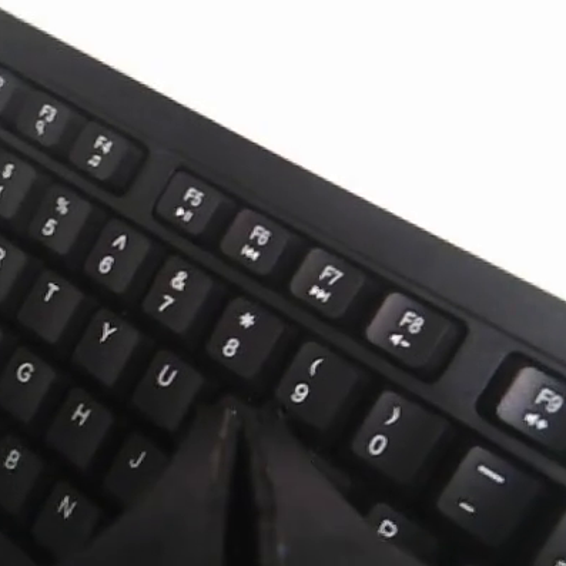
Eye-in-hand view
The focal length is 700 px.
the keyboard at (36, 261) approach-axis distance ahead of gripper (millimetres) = 70
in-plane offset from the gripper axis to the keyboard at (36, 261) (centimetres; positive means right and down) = (-5.0, -2.0)
